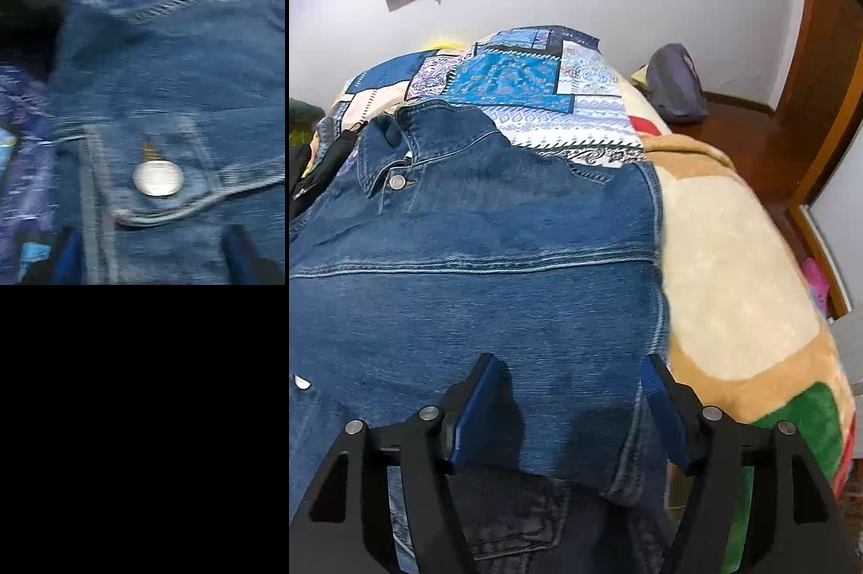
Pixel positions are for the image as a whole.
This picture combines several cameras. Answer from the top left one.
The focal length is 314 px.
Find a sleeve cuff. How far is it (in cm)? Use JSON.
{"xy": [158, 223], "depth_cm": 12.0}
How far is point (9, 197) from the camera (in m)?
0.176
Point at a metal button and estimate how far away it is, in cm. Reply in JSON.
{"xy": [158, 179], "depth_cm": 12.9}
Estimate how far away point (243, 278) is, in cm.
8.4
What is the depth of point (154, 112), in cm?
16.0
